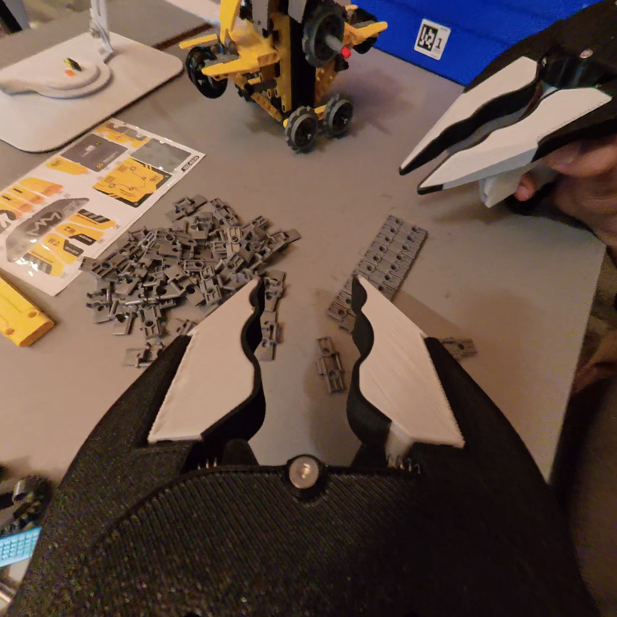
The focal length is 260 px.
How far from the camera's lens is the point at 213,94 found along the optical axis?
0.786 feet

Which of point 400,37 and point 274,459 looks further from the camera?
point 400,37

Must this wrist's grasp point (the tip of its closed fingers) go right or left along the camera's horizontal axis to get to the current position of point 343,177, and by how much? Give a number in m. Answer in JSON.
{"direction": "right", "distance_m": 0.037}

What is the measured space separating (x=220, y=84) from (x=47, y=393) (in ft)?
0.921

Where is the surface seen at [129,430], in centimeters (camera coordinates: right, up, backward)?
(-4.4, -3.0, -6.3)

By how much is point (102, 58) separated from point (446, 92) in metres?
0.449

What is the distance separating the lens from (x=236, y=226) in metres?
0.232

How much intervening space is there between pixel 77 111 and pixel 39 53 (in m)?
0.153

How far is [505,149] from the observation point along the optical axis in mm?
158

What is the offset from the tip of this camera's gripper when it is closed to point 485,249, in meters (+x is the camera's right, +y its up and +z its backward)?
(0.162, 0.039, -0.084)

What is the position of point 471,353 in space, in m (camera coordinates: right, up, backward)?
(0.119, -0.032, -0.188)

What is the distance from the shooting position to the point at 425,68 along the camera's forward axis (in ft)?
1.207

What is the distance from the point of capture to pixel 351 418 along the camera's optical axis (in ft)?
0.256

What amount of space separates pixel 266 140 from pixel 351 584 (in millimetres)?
343

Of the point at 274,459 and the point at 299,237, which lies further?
the point at 299,237

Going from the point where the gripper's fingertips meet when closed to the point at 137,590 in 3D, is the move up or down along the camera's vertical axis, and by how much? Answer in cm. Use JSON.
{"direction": "down", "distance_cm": 5.6}

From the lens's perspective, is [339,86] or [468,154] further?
[339,86]

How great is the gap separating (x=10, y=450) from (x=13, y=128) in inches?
12.80

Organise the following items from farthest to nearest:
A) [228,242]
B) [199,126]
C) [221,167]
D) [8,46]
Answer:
[8,46] → [199,126] → [221,167] → [228,242]

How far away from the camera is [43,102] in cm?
29.1

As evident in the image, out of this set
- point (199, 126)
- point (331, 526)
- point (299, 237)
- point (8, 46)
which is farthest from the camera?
point (8, 46)

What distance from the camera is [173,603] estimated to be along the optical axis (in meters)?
0.037

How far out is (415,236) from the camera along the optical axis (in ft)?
0.758

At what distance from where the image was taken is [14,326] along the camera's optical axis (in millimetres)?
178

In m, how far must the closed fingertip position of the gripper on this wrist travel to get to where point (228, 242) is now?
0.094

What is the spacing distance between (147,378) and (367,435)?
0.066 meters

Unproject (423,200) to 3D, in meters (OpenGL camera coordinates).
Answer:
(0.115, 0.109, -0.261)
